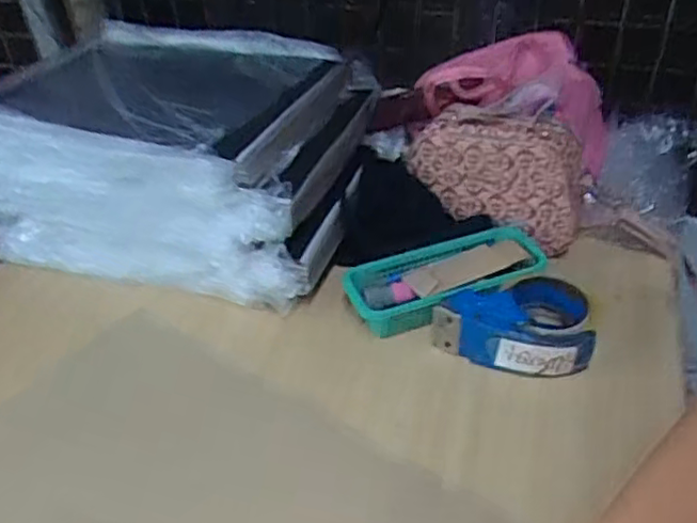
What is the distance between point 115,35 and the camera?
101.8cm

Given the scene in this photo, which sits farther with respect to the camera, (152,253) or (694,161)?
(694,161)

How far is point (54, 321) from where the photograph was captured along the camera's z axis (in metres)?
0.79

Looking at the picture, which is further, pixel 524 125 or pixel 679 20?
pixel 679 20

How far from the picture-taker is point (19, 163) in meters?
0.80

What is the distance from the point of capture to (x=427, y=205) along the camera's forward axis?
86.1cm

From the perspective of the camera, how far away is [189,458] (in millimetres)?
667

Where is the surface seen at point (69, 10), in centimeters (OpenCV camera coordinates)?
(-43.7, -39.5, 108.2)

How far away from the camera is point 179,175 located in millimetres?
708

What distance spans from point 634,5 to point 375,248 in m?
0.50

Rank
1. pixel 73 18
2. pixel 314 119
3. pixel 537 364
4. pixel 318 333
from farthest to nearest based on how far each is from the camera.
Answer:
pixel 73 18, pixel 314 119, pixel 318 333, pixel 537 364

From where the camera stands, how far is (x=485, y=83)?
86.1 centimetres

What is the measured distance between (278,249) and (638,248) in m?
0.47

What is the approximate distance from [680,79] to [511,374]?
1.938ft

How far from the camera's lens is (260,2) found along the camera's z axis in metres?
1.10

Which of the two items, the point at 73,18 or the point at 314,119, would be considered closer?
the point at 314,119

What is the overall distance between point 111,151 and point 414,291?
1.196 feet

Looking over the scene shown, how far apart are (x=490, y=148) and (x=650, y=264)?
273 mm

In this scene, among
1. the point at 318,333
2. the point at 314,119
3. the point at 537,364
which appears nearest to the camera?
the point at 537,364

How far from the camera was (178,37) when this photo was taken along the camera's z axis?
3.240ft

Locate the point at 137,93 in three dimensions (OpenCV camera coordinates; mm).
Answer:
(-260, -207, 846)

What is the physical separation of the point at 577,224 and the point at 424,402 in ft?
1.08

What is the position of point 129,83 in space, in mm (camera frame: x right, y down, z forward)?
(-277, -225, 869)
